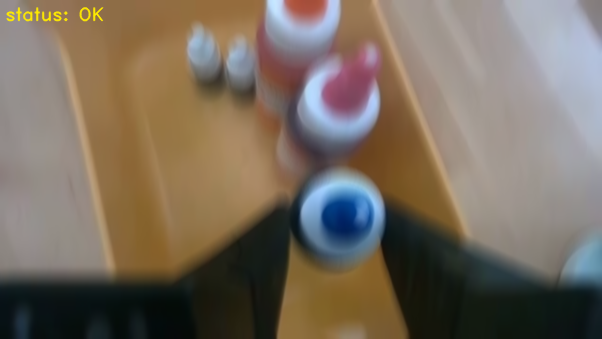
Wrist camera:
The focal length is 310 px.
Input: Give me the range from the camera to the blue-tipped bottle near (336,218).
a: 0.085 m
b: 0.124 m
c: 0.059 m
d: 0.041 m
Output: a
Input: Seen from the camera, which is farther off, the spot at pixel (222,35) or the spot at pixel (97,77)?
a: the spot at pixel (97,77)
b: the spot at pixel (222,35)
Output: b
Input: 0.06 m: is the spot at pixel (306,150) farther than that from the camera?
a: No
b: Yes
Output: b
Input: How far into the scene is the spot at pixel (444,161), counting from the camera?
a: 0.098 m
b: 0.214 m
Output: b
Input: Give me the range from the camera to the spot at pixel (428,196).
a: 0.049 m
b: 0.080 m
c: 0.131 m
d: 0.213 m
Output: c
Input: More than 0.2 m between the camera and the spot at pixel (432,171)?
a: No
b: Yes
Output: a
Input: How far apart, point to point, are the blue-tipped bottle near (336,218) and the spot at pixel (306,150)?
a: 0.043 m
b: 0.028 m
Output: a
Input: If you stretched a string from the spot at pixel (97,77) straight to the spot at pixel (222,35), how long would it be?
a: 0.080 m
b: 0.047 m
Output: a
